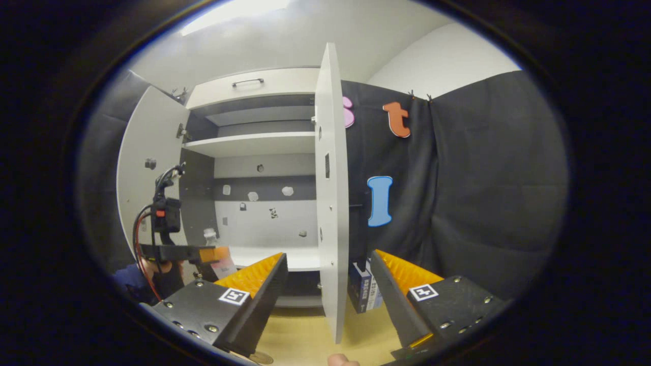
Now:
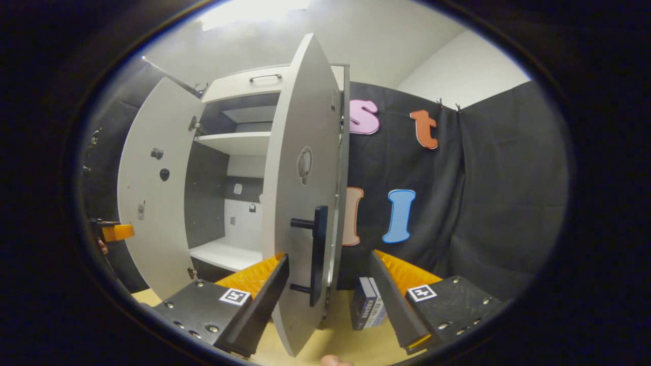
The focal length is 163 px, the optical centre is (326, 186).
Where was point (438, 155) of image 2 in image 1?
[411, 143]
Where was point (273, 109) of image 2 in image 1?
[255, 111]
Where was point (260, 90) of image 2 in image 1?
[244, 94]
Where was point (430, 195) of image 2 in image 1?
[406, 180]
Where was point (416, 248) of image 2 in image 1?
[399, 230]
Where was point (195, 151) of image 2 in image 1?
[184, 158]
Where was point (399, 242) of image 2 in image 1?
[382, 225]
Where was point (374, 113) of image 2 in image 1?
[349, 107]
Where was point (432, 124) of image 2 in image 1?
[404, 114]
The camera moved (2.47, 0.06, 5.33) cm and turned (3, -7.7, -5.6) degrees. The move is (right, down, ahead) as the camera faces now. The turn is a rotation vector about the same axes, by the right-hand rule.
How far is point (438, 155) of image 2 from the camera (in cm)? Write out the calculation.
Same point in image 1: (411, 143)
Lens distortion: too large to triangulate
Estimated depth ≈ 70.0 cm
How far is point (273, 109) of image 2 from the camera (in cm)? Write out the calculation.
Same point in image 1: (255, 111)
Lens distortion: too large to triangulate
Estimated depth ≈ 51.0 cm
